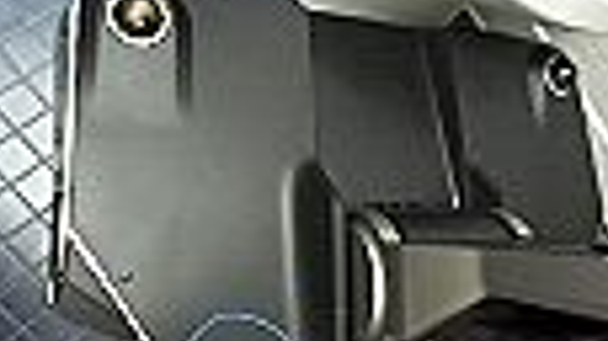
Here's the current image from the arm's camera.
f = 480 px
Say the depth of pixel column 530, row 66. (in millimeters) Depth: 636 millimeters.
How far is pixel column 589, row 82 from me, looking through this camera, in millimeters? It's roughly 910 millimeters from the lens.
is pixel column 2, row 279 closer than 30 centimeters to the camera no
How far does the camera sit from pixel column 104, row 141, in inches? Roughly 16.5 inches from the viewpoint.
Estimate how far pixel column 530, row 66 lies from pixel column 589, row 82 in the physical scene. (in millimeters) 373 millimeters or so.
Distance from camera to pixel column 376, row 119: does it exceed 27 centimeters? yes
